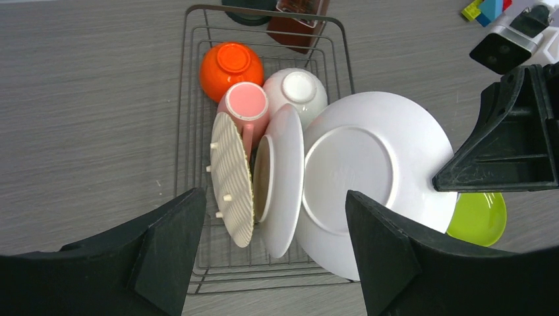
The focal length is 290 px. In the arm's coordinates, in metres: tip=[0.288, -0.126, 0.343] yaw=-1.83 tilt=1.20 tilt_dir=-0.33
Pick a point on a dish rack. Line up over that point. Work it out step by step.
Dish rack: pixel (233, 269)
Spot straight below the gripper: (248, 223)
Gap right in the picture ≈ -0.009 m
Gap up in the picture ≈ -0.055 m
Picture right, in the arm's axes = (cos(yaw), sin(yaw)) = (cos(-1.83), sin(-1.83)) = (-0.256, -0.967)
Picture up, in the arm's axes = (-sin(yaw), cos(yaw)) = (0.967, -0.256)
Move = gap right · picture right + gap up · picture up = -0.009 · (-0.256, -0.967) + (-0.055) · (0.967, -0.256) = (-0.051, 0.023) m
Target = tip + move = (0.288, -0.126) + (-0.051, 0.023) = (0.237, -0.103) m
Length of the move = √((-0.051)² + 0.023²) = 0.056 m
Lined up before moving (within 0.02 m)? 0.056 ≥ 0.02, so no
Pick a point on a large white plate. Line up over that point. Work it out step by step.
Large white plate: pixel (278, 166)
Spot straight below the gripper: (248, 223)
Gap right in the picture ≈ 0.026 m
Gap up in the picture ≈ 0.054 m
Picture right, in the arm's axes = (cos(yaw), sin(yaw)) = (cos(-1.83), sin(-1.83)) = (-0.256, -0.967)
Picture up, in the arm's axes = (-sin(yaw), cos(yaw)) = (0.967, -0.256)
Move = gap right · picture right + gap up · picture up = 0.026 · (-0.256, -0.967) + 0.054 · (0.967, -0.256) = (0.046, -0.039) m
Target = tip + move = (0.288, -0.126) + (0.046, -0.039) = (0.334, -0.165) m
Length of the move = √(0.046² + (-0.039)²) = 0.060 m
Lined up before moving (within 0.02 m)? 0.060 ≥ 0.02, so no
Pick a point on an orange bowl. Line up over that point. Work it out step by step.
Orange bowl: pixel (231, 64)
Spot straight below the gripper: (248, 223)
Gap right in the picture ≈ -0.029 m
Gap up in the picture ≈ 0.248 m
Picture right, in the arm's axes = (cos(yaw), sin(yaw)) = (cos(-1.83), sin(-1.83)) = (-0.256, -0.967)
Picture up, in the arm's axes = (-sin(yaw), cos(yaw)) = (0.967, -0.256)
Move = gap right · picture right + gap up · picture up = -0.029 · (-0.256, -0.967) + 0.248 · (0.967, -0.256) = (0.247, -0.035) m
Target = tip + move = (0.288, -0.126) + (0.247, -0.035) = (0.535, -0.161) m
Length of the move = √(0.247² + (-0.035)²) = 0.249 m
Lined up before moving (within 0.02 m)? 0.249 ≥ 0.02, so no
